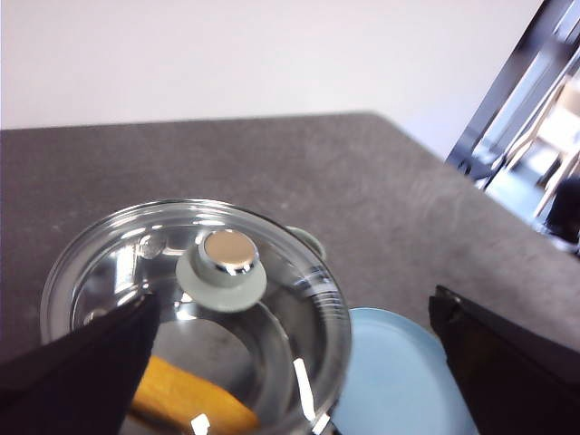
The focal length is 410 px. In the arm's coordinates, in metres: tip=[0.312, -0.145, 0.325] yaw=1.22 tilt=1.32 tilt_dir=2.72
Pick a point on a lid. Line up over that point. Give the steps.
Lid: at (256, 323)
Spot straight below the gripper: below the image
Error right in the image ≈ 0.030 m
Error up in the image ≈ 0.206 m
Image right, in the arm's axes = (cos(yaw), sin(yaw)) = (cos(1.22), sin(1.22)) = (0.344, 0.939)
Image up, in the arm's axes = (-sin(yaw), cos(yaw)) = (-0.939, 0.344)
Move = error right × image right + error up × image up = 0.030 × (0.344, 0.939) + 0.206 × (-0.939, 0.344) = (-0.183, 0.099) m
New position = tip + move = (0.312, -0.145) + (-0.183, 0.099) = (0.129, -0.046) m
Length of the move = √((-0.183)² + 0.099²) = 0.208 m
Lined up already (within 0.02 m)? 0.208 ≥ 0.02, so no
